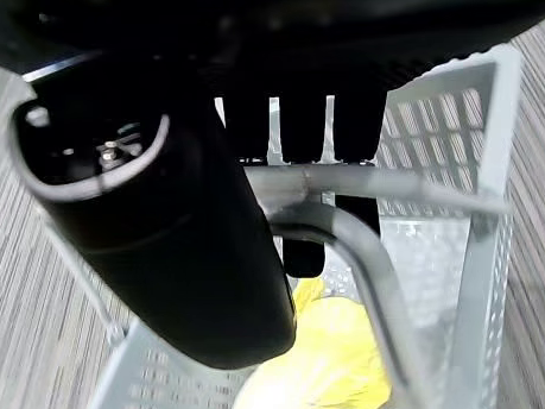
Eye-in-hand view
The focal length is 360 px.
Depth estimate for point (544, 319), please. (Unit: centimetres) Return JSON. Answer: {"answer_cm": 50.5}
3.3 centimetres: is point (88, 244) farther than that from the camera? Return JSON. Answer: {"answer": true}
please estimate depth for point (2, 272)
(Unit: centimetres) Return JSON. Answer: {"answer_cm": 120.0}
